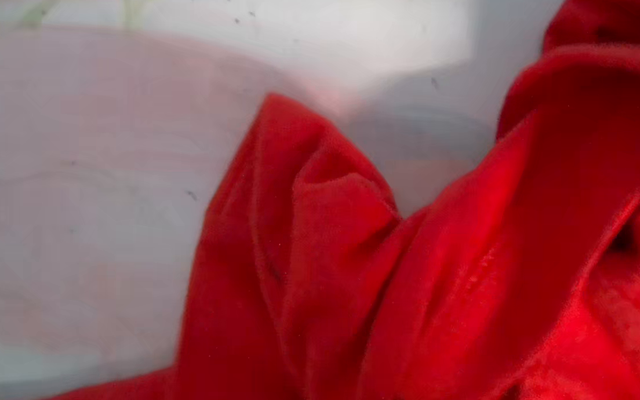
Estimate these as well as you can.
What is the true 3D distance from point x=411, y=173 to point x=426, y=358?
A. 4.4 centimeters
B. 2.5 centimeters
A

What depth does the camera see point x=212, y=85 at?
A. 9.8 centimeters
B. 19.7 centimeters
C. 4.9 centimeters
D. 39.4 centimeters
A

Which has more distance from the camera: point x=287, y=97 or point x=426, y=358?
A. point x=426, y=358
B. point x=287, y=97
B

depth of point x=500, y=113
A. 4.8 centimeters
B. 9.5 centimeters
B

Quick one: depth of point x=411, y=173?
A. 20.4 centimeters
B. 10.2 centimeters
B

